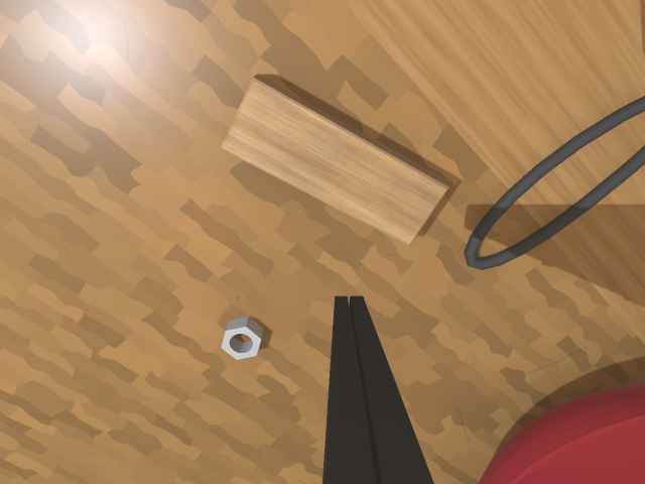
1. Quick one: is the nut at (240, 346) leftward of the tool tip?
yes
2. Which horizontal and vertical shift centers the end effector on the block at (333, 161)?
I'd say 2 millimeters to the left and 19 millimeters up.
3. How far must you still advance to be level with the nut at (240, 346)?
99 millimeters in the pointing direction.
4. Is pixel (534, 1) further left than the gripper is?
no
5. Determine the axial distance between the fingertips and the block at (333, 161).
88 millimeters more.
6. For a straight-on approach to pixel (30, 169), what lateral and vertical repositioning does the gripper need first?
The offset is 143 millimeters to the left and 11 millimeters up.
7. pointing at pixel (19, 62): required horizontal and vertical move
Slide 136 millimeters to the left and 58 millimeters up.
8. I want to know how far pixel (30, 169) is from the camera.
About 226 millimeters.
